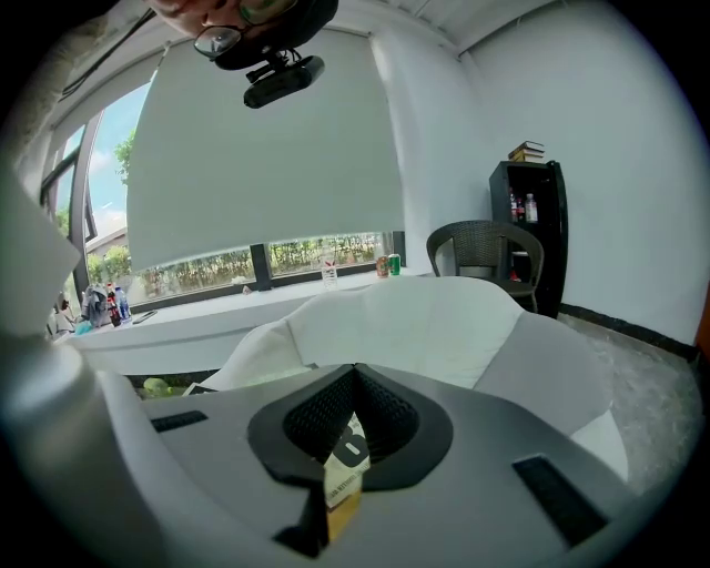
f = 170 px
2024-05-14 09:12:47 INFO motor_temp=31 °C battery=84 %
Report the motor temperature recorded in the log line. The motor temperature recorded is 31 °C.
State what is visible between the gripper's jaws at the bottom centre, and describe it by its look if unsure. A pale item with dark printing
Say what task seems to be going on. Possibly picking up or handling a printed item
please estimate depth for the wicker chair at (483, 256)
(Unit: inches) 30.9in
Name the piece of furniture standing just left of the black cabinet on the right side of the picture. A dark wicker chair
